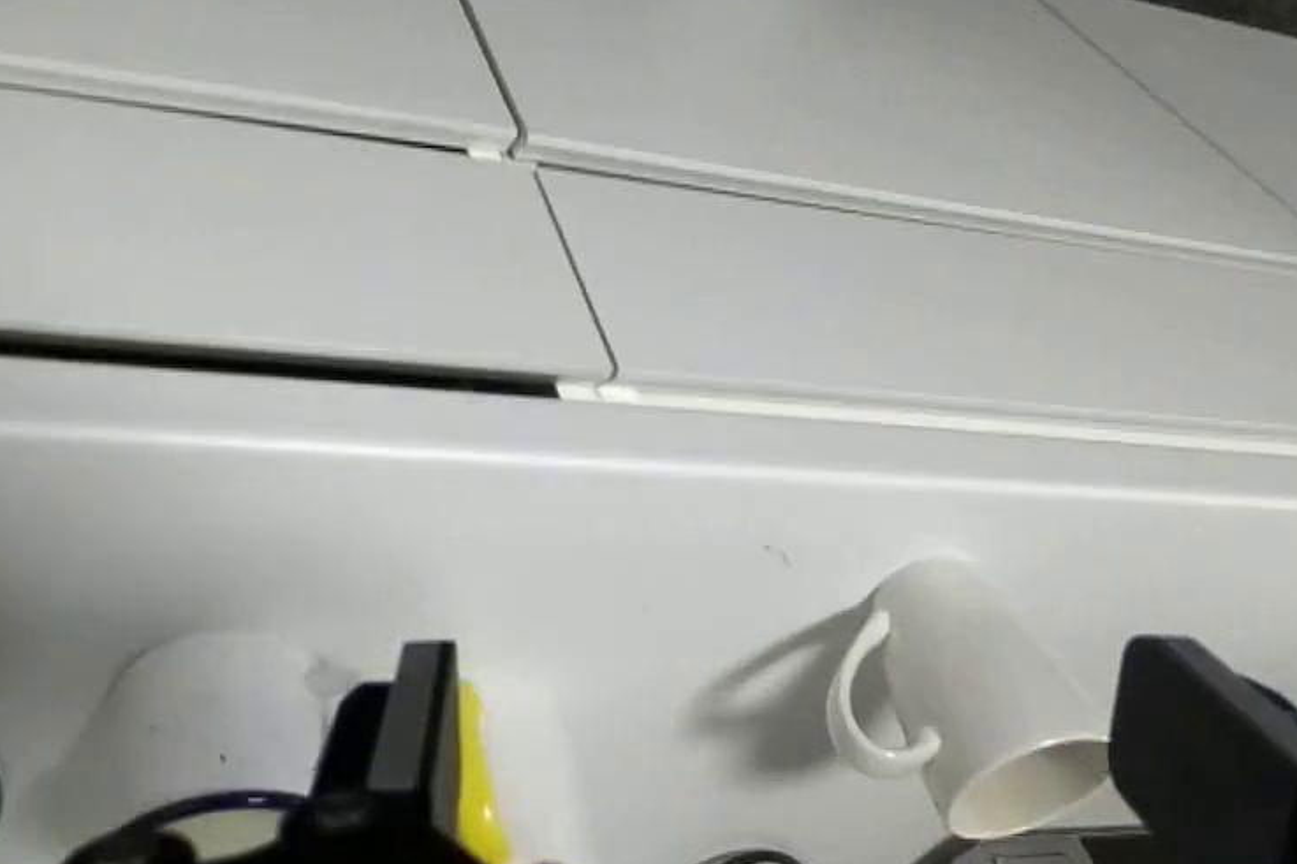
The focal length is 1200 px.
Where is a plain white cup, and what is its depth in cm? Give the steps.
Position in the image: (1000, 748)
Edge pixels: (868, 614), (1045, 822)
Apparent span = √((1045 − 868)² + (822 − 614)²) = 273 px
Actual span ≈ 10.5 cm
Depth = focal length × actual span ÷ apparent span = 1200 × 10.5 ÷ 273 = 46.2 cm
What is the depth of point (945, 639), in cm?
47.8
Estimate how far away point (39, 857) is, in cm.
52.1
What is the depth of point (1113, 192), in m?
0.792
